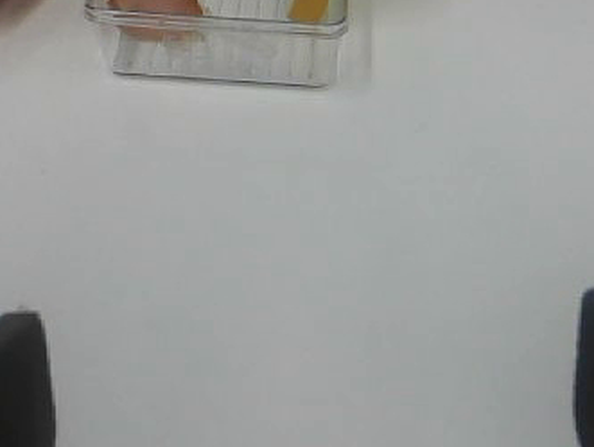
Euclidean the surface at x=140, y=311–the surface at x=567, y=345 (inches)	7.2
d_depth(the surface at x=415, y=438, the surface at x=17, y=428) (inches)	10.1
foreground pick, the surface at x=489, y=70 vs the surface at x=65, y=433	surface at x=65, y=433
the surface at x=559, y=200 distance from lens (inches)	17.0
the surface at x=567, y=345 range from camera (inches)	15.3
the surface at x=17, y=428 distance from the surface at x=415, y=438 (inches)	10.8
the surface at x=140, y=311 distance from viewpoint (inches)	15.5
